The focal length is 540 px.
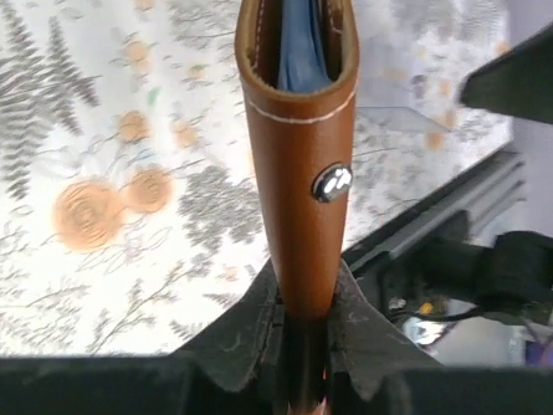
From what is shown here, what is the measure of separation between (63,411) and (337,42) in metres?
0.07

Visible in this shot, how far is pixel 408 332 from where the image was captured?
573 millimetres

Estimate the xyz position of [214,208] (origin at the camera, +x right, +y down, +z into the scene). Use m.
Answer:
(-0.042, 0.000, 0.369)

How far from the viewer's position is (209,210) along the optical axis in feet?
1.21

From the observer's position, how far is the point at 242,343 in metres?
0.09

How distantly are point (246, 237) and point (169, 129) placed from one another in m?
0.10

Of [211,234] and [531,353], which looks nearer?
[211,234]

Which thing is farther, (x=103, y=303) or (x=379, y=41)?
(x=379, y=41)

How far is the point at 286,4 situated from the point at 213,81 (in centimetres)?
27.5

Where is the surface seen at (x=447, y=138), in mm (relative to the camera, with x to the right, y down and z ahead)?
(201, -81, 611)

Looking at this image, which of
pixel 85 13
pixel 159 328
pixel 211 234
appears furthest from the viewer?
pixel 211 234

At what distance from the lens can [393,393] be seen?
3.2 cm

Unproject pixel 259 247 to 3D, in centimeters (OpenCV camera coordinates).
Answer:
(-1.2, 3.0, 40.6)

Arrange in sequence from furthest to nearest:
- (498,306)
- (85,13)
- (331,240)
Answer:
(498,306) → (85,13) → (331,240)

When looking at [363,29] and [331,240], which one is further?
[363,29]

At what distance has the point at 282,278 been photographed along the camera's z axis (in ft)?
0.31

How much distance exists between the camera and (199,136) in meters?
0.35

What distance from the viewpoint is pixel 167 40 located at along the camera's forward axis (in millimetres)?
329

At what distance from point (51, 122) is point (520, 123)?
2.297 ft

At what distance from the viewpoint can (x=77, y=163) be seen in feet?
0.98

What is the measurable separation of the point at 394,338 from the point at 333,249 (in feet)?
0.06

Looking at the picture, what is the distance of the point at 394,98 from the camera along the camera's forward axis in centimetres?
50.2

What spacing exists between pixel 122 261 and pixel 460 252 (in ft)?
1.21
